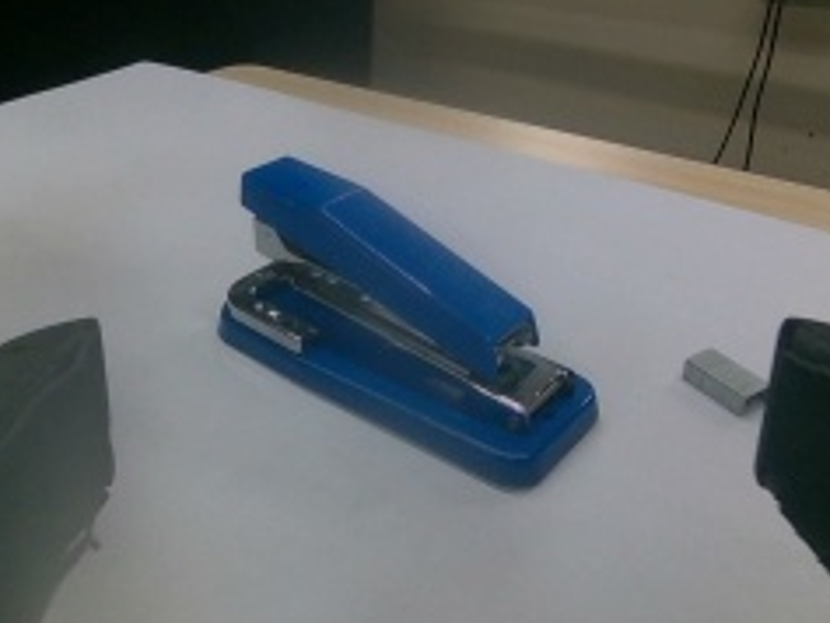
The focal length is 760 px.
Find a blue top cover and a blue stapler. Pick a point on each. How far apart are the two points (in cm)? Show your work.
Blue top cover: at (334, 225), depth ≈ 24.2 cm
Blue stapler: at (365, 313), depth ≈ 24.9 cm
Gap across the image ≈ 3.0 cm
Depth gap = 24.9 − 24.2 = 0.7 cm
Total distance = √(gap across the image² + depth gap²) = √(3.0² + 0.7²) = 3.1 cm
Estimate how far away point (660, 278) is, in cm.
30.7
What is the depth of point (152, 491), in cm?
21.9
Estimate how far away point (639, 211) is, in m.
0.36
